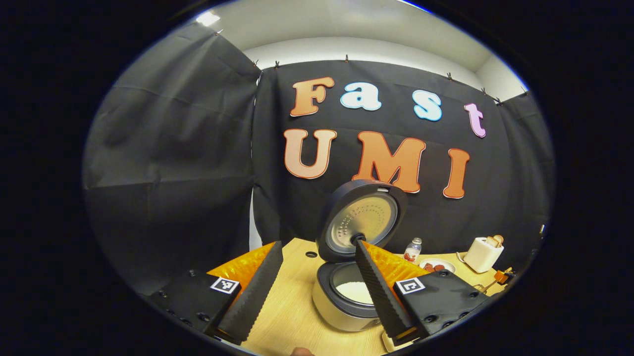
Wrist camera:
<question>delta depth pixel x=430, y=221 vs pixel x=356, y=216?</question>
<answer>Roughly 31.8 centimeters</answer>
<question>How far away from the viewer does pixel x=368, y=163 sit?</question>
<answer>Roughly 72.7 centimeters</answer>
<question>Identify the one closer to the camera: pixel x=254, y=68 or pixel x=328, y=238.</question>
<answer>Pixel x=328, y=238</answer>
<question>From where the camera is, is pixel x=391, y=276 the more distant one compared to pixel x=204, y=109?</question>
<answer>Nope</answer>
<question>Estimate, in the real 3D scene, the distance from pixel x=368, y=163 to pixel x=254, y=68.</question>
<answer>Roughly 108.0 centimeters</answer>
